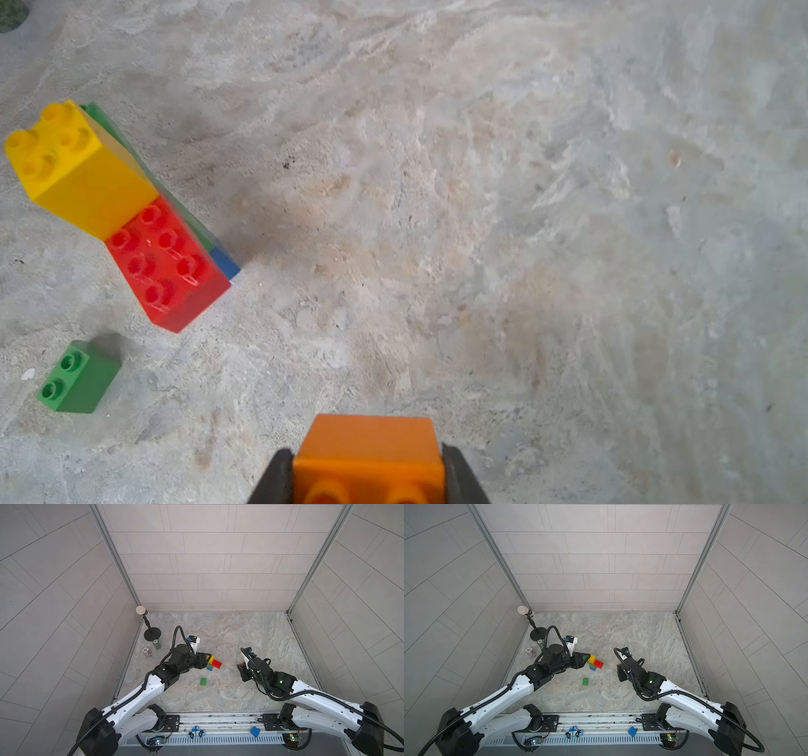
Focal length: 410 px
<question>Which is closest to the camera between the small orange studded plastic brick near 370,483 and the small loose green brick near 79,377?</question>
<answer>The small orange studded plastic brick, it seems.</answer>
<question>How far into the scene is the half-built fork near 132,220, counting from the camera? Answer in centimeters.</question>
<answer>Somewhere near 17.1 cm.</answer>
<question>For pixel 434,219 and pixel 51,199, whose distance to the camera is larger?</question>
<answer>The more distant is pixel 434,219.</answer>
